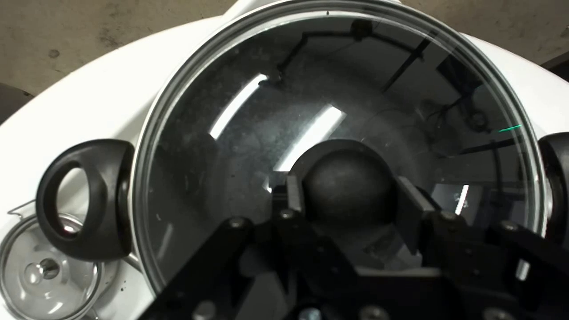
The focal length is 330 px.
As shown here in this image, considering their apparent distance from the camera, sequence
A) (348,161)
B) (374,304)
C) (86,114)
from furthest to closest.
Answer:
(86,114)
(348,161)
(374,304)

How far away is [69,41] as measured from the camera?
3.975 feet

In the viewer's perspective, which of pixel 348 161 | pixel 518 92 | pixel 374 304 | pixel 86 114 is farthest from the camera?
pixel 86 114

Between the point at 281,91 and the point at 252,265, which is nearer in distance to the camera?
the point at 252,265

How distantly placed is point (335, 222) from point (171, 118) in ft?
0.39

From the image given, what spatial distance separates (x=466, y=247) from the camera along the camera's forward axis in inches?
3.92

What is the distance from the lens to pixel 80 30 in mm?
1213

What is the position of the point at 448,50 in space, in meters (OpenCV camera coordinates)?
(0.103, -0.070, 0.206)

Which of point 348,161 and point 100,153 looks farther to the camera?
point 100,153

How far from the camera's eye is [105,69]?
35.9 cm

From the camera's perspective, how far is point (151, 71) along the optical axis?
0.36 meters

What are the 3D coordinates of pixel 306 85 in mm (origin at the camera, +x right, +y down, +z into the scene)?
(14, -50, 211)

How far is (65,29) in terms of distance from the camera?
121.7cm

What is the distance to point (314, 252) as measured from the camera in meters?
0.10

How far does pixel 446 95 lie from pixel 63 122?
0.37 m

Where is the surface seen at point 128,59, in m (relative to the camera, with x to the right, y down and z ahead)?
(-0.172, -0.113, 0.360)

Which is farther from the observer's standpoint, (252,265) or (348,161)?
(348,161)

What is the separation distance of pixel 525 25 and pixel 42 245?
55.43 inches

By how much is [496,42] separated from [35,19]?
166.0cm

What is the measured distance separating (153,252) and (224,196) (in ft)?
0.18

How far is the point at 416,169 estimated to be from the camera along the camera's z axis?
218 mm

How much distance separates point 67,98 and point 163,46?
120mm

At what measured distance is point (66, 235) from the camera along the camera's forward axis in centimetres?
21.5
